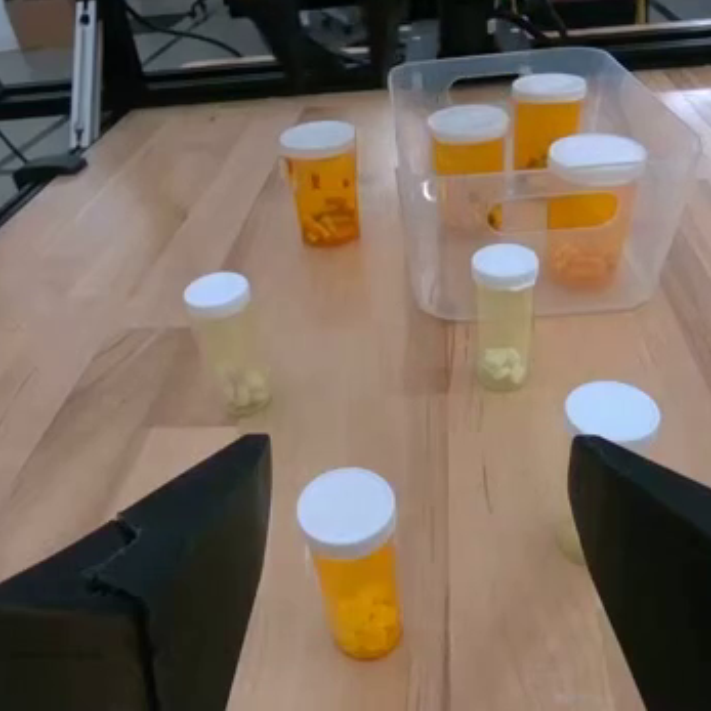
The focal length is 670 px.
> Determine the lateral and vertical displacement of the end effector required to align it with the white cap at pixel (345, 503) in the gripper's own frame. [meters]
0.016 m left / 0.040 m down
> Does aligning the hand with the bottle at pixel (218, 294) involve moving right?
no
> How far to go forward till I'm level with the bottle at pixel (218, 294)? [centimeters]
approximately 15.8 cm
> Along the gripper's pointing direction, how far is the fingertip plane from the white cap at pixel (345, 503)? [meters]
approximately 0.046 m
